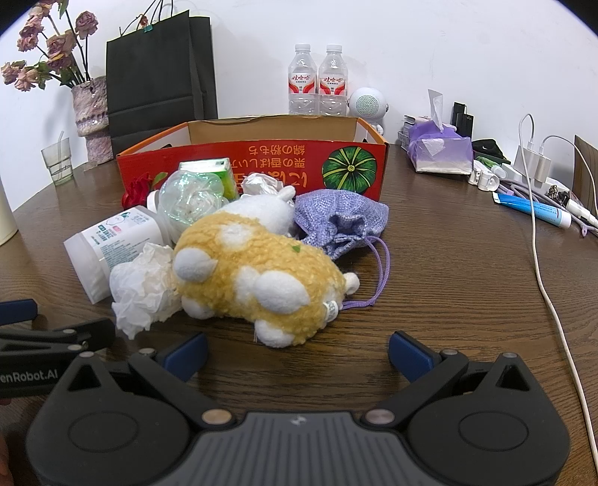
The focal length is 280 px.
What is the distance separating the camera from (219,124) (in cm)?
45.0

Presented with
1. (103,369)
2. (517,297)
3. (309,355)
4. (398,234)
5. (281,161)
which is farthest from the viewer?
(281,161)

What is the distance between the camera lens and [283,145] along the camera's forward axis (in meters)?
0.266

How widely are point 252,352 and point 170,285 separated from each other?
0.205 feet

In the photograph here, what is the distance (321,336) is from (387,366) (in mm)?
43

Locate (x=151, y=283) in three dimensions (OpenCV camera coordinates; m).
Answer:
(-0.087, 0.008, 0.148)

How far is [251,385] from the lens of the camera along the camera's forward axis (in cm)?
13.6

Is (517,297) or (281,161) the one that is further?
(281,161)

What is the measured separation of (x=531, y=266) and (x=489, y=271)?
0.239 feet

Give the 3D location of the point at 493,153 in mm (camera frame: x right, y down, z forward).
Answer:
(452, -270, 491)

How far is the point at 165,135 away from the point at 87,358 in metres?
0.428

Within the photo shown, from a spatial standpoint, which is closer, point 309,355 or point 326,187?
point 309,355

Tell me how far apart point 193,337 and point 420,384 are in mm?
95

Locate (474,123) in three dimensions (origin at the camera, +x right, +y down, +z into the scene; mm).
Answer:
(430, -360, 514)

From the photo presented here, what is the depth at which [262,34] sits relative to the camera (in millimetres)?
451

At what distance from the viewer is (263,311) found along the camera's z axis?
5.32 inches

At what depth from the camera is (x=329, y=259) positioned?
132mm

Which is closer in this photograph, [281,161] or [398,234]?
[398,234]

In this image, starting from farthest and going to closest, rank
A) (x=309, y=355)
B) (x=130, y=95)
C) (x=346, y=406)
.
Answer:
1. (x=130, y=95)
2. (x=309, y=355)
3. (x=346, y=406)

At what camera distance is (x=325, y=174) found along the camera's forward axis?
28.5 cm

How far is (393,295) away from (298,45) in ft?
1.815

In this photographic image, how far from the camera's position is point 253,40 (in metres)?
0.460

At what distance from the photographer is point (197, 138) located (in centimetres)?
46.6
